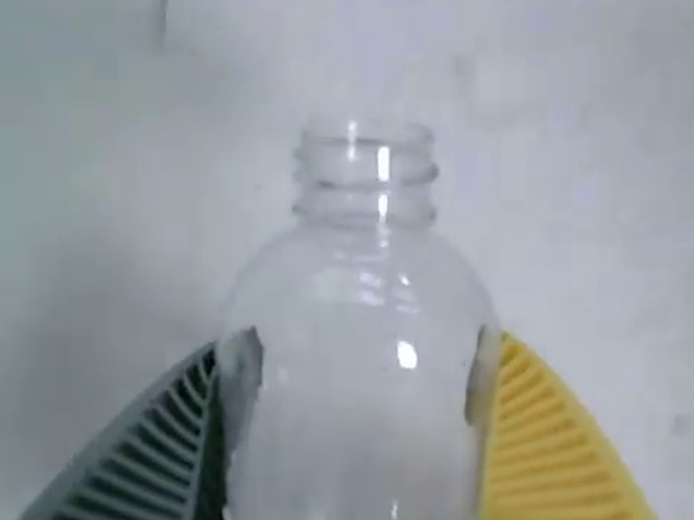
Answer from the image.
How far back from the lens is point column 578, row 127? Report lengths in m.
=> 0.190 meters
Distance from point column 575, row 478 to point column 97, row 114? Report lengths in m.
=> 0.167 meters
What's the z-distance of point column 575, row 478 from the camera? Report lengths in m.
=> 0.111 meters
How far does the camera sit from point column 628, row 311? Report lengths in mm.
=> 200 millimeters
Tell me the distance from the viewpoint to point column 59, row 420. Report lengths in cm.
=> 22.9 centimeters
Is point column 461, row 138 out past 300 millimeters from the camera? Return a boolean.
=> False
